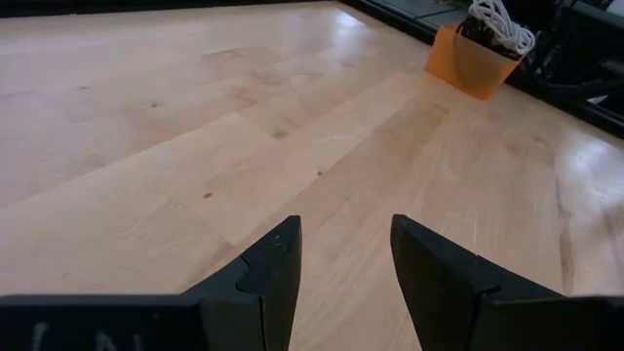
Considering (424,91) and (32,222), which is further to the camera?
(424,91)

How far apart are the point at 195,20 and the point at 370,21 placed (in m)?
0.394

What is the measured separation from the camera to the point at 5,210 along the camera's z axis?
152 mm

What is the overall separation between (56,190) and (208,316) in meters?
0.182

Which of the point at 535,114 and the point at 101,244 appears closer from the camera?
the point at 101,244

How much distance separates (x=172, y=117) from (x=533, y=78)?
2.116 feet

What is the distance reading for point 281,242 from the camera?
82mm

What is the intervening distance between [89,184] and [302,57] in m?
0.305

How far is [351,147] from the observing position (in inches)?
11.18

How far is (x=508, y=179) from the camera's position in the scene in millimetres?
326

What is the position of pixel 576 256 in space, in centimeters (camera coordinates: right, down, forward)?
(22.0, 6.6, 26.2)

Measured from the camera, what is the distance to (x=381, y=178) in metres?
0.263

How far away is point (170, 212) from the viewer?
0.179 m

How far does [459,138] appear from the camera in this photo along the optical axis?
36.4 centimetres

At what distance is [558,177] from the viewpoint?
0.366m

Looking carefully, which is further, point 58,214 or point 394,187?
point 394,187

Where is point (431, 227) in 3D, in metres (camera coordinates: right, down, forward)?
(0.087, 0.037, 0.236)

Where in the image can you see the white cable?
[497, 18]
